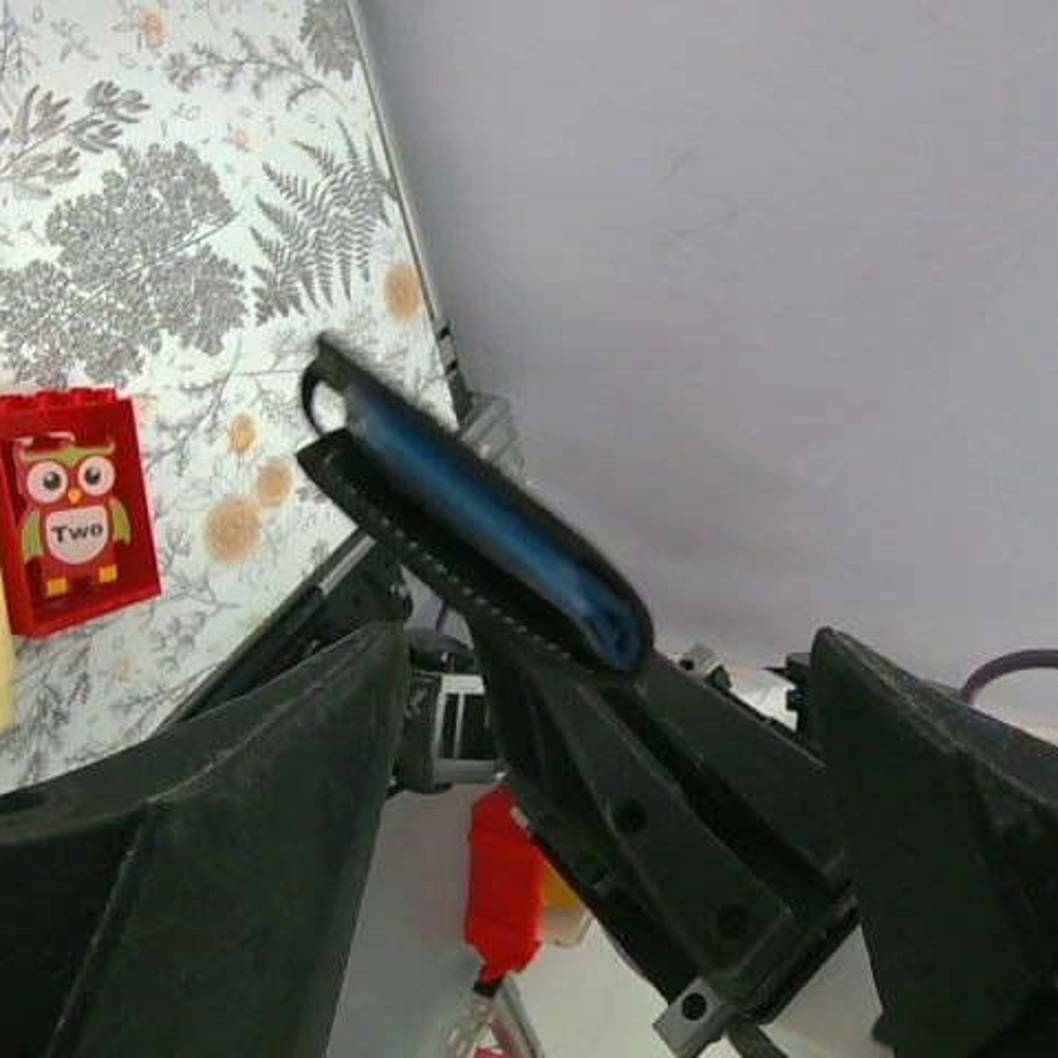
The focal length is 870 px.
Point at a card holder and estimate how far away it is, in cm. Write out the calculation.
Pixel: (532, 585)
Opposite edges: (422, 579), (504, 475)
Size in the image = sqrt((504 - 422)**2 + (579 - 475)**2) = 132 px
Physical size ~ 2.3 cm
Distance from the camera = focal length * physical size / size in the image = 870 * 2.3 / 132 = 15.2 cm
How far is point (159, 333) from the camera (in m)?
0.439
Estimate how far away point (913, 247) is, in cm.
52.5
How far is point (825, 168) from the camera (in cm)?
52.0
